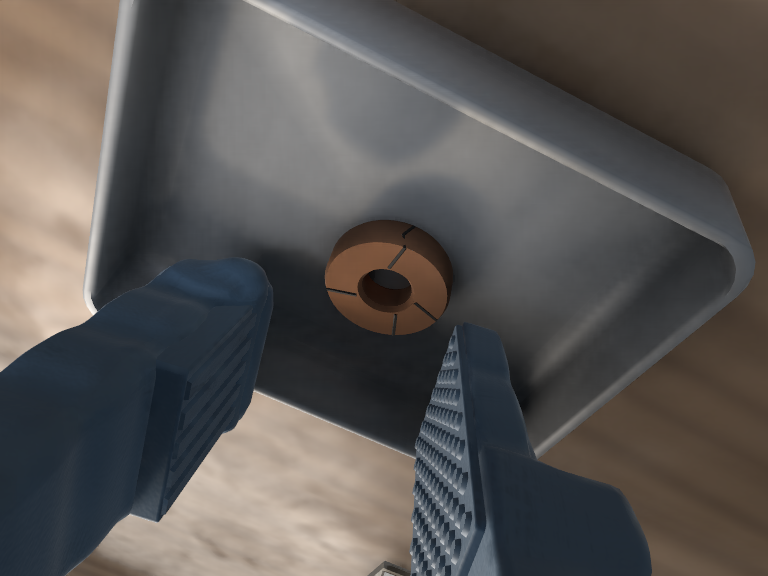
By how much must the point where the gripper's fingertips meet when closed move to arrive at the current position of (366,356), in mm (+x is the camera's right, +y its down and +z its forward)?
(-15, -3, 24)

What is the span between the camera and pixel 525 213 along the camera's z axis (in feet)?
0.426

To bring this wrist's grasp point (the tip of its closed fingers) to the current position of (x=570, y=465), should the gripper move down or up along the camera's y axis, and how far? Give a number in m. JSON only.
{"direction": "down", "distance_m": 0.031}

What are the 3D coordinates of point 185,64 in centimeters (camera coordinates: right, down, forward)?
(-3.8, -4.2, 12.1)

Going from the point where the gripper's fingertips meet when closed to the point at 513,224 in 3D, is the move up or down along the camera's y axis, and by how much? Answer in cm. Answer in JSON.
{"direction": "up", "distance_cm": 3.4}

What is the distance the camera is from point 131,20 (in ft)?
0.314

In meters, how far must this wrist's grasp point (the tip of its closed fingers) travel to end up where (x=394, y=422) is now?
0.023

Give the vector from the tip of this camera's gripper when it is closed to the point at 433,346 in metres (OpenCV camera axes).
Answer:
(0.002, -0.007, 0.018)

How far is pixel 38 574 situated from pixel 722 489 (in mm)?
178

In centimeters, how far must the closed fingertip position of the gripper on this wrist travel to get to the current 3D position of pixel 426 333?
1.8

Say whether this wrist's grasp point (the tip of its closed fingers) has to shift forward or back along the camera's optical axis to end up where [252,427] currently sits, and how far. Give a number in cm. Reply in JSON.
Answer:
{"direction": "forward", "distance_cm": 6.5}

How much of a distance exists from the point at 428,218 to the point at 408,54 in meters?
0.045

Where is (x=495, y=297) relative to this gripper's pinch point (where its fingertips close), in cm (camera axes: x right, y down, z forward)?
(1.5, -1.9, 0.4)

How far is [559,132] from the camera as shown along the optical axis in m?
0.099

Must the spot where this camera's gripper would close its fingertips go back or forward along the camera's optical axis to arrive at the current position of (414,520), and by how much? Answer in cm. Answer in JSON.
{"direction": "back", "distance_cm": 2.9}

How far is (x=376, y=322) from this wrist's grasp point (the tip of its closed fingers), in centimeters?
1.9

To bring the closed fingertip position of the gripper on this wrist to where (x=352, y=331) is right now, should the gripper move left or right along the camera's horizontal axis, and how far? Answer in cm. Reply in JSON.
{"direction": "left", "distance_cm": 1.9}

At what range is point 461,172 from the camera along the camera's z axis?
0.415 ft

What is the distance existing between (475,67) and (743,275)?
56 mm

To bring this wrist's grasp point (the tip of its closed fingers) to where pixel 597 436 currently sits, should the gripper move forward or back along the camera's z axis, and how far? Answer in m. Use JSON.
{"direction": "forward", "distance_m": 0.036}
